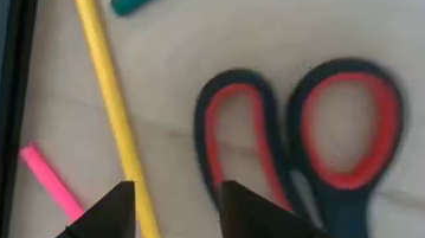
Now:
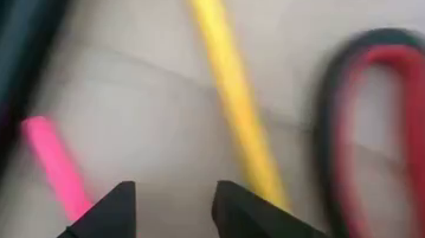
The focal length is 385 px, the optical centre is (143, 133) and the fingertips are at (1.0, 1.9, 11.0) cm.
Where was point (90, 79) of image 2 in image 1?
[51, 118]
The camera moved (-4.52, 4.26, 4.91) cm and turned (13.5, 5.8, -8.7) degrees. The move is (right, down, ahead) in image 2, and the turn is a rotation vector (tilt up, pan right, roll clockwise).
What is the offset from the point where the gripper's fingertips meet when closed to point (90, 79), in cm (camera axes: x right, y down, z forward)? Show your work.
Match in image 1: (51, 118)
Lens distortion: small
With the camera's turn undone = (51, 118) rotated by (-13.5, -5.8, 8.7) degrees = (3, 193)
Parallax in y = 193 − 79 = 114 px
Pixels from centre = 193 − 133 = 60 px
Depth = (focal length × move down − pixels from centre × move ahead) / parallax = (385 × 4.26 − 60 × 4.91) / 114 = (1640.1 − 294.6) / 114 = 1345.5 / 114 = 11.8 cm
Right of the camera = (x − centre x) × depth / focal length = (90 − 143) × 11.8 / 385 = -1.6 cm
Down from the camera = (y − centre y) × depth / focal length = (79 − 133) × 11.8 / 385 = -1.7 cm
Offset = (right, down, depth) − fingertips = (-1.6, -1.7, 11.8) − (1.0, 1.9, 11.0) = (-2.6, -3.6, 0.8) cm
Would the fingertips close on that exact spot? no
